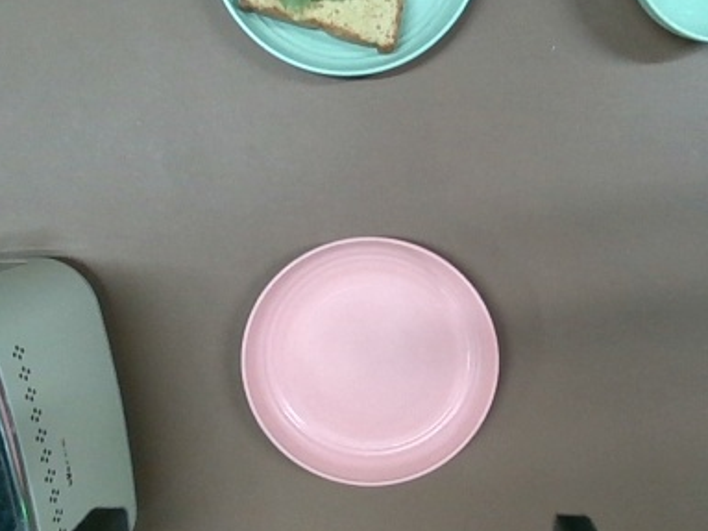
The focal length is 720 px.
The pale pink plate is roughly 20 cm across.
The pale pink plate lies at roughly 57 cm from the camera.
